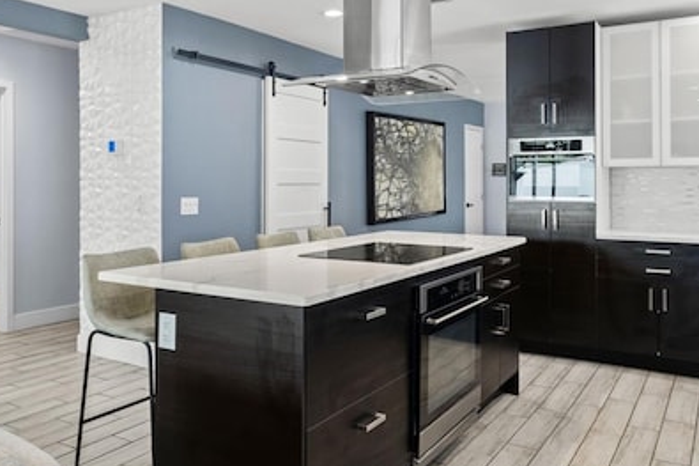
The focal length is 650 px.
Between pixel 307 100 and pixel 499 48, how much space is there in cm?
188

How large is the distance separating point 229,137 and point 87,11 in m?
1.35

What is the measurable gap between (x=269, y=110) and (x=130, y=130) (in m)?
1.15

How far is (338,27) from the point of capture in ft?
16.4

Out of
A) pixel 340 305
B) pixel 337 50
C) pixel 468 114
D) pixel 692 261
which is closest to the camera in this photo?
pixel 340 305

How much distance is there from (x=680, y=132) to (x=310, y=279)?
3463mm

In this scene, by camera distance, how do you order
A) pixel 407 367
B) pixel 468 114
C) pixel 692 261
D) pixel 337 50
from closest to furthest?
pixel 407 367
pixel 692 261
pixel 337 50
pixel 468 114

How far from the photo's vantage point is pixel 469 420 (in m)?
3.31

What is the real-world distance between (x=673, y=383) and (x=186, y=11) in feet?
13.5

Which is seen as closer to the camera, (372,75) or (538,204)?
(372,75)

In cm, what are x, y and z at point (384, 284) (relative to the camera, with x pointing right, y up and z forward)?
(13, -19, 245)

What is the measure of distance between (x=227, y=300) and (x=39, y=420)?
1.98 metres

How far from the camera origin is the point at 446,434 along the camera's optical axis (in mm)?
2984

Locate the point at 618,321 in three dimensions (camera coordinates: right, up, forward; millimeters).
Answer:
(1850, -602, 4669)

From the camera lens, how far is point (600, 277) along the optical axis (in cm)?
473

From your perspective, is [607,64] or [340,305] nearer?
[340,305]

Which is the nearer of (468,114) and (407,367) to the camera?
(407,367)

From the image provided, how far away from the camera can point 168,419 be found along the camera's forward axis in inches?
92.0

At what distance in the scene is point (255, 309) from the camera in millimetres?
2111

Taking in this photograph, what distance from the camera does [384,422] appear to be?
98.9 inches

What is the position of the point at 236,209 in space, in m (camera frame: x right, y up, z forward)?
(-0.87, 0.18, 4.95)

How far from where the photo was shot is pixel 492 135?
10.2m

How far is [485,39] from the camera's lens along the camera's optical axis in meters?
5.62
